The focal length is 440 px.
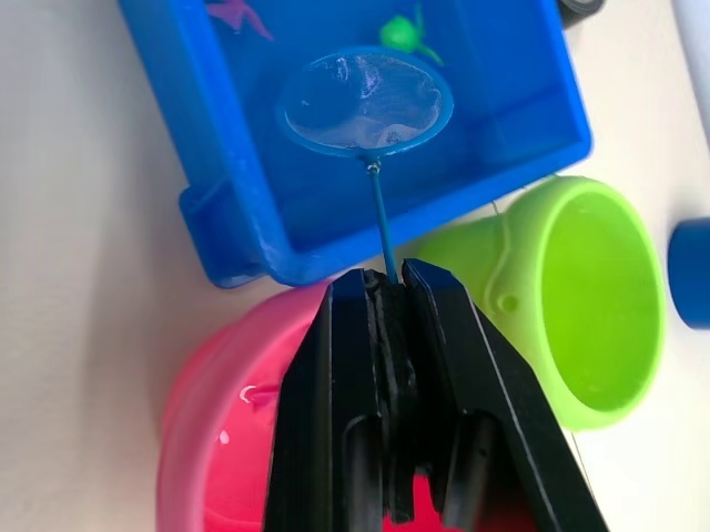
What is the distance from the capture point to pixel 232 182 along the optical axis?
153mm

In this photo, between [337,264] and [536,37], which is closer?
[337,264]

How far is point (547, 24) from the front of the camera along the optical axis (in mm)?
253

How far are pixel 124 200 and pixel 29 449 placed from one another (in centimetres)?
11.1

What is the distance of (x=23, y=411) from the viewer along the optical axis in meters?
0.173

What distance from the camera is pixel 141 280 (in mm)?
200

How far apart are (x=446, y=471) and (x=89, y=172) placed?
0.200m

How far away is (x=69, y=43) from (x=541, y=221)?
0.772 ft

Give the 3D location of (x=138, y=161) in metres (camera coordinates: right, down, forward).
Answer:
(-0.103, -0.048, 0.203)

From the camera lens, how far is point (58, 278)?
7.22 inches

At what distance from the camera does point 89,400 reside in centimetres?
18.5

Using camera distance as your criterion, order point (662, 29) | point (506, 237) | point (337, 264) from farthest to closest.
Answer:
point (662, 29), point (506, 237), point (337, 264)

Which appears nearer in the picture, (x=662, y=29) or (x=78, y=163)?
(x=78, y=163)

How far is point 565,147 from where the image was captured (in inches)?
10.00

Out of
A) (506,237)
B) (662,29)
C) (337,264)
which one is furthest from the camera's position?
(662,29)

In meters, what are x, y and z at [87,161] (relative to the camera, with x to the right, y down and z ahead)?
(-0.121, -0.046, 0.193)

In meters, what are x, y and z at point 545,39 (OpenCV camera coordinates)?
(0.113, -0.134, 0.258)

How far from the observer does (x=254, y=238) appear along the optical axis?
0.148 m

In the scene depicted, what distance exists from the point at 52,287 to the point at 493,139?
270 millimetres

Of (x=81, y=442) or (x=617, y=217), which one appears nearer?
(x=81, y=442)

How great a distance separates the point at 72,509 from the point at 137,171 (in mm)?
149

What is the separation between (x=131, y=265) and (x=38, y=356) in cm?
5.1

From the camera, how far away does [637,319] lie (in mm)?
265
